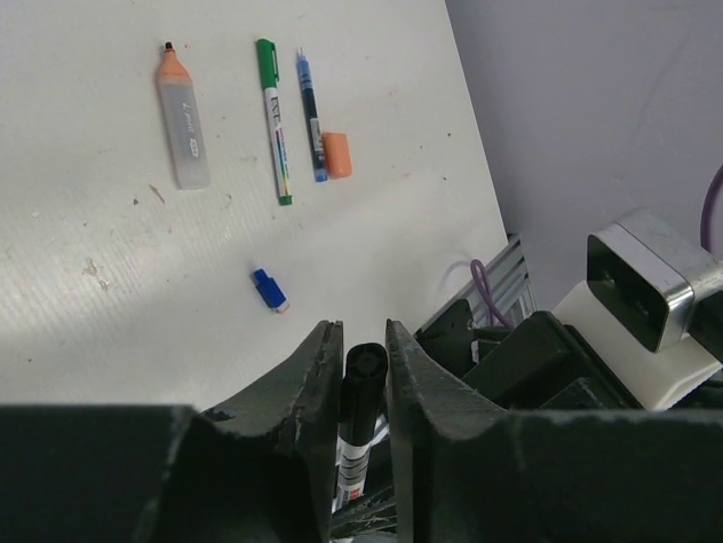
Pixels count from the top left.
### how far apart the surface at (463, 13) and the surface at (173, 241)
55.0 cm

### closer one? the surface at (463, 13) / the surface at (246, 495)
The surface at (246, 495)

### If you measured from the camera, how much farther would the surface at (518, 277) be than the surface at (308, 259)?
32.4 cm

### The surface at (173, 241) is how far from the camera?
32.0 cm

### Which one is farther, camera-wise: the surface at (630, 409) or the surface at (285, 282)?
The surface at (285, 282)

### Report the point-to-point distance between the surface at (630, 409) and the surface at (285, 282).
28.0 cm

